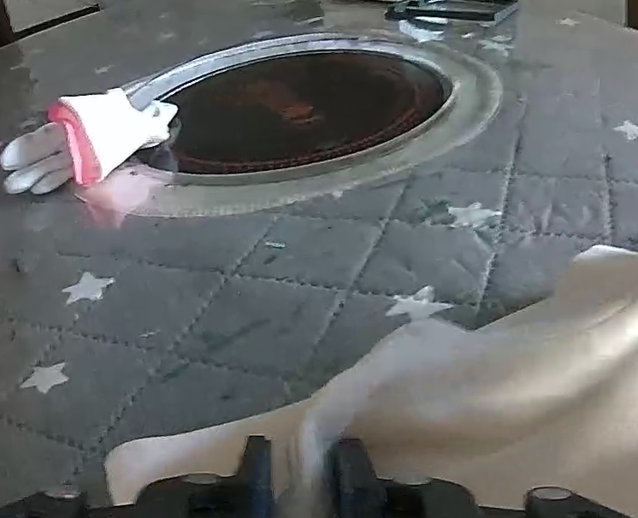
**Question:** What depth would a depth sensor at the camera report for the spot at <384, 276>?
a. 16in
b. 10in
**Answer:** b. 10in

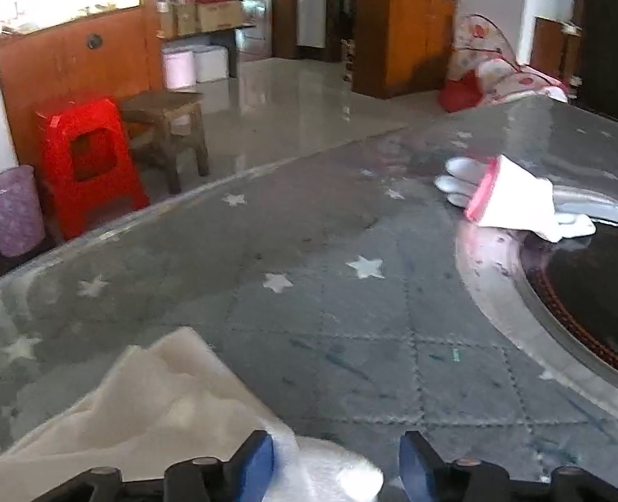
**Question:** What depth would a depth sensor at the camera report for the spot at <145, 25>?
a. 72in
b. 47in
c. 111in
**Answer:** a. 72in

